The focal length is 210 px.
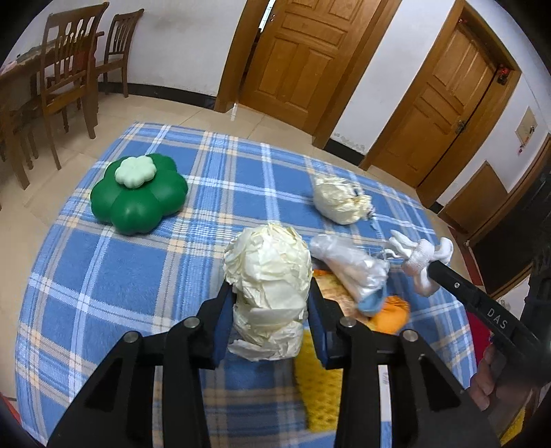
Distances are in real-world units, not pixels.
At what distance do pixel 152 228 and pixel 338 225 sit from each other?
19.6cm

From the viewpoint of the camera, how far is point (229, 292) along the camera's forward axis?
98mm

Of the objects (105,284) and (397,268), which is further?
(397,268)

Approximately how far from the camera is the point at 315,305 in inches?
3.49

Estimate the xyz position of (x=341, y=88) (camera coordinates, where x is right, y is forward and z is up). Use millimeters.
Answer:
(522, 1291, 1061)

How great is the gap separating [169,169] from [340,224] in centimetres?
19.3

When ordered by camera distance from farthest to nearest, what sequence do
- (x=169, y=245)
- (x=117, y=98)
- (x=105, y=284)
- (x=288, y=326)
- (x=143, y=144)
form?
(x=117, y=98) > (x=143, y=144) > (x=169, y=245) > (x=105, y=284) > (x=288, y=326)

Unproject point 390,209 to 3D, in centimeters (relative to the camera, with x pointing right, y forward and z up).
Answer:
(19.2, 30.9, 3.0)

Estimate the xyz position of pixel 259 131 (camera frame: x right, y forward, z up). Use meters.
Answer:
(-0.107, 1.511, 0.745)

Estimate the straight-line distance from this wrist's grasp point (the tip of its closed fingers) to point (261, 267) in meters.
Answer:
0.047

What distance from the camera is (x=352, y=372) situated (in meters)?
0.049

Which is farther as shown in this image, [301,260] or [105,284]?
[105,284]

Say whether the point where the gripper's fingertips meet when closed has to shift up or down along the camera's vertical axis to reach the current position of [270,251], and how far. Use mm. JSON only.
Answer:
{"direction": "up", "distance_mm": 24}

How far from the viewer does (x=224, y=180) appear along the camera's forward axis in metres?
0.225

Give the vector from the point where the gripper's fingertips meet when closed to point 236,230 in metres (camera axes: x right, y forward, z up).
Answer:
(-0.033, 0.058, 0.032)

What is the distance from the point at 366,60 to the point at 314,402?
5.599 ft

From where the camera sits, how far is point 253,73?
1511 mm

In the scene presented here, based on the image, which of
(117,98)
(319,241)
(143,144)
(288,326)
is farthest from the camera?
(117,98)

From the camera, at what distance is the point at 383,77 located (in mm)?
1081

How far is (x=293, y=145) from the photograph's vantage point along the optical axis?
1525 millimetres

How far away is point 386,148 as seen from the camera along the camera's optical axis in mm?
1710

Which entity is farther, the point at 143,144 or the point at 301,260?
the point at 143,144

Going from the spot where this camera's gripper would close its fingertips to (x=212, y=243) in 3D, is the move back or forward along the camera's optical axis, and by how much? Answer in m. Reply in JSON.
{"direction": "forward", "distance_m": 0.043}

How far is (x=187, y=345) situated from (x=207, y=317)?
18 mm

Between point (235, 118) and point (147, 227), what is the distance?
5.499 feet

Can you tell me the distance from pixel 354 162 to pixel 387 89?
0.716 m

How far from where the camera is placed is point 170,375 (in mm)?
46
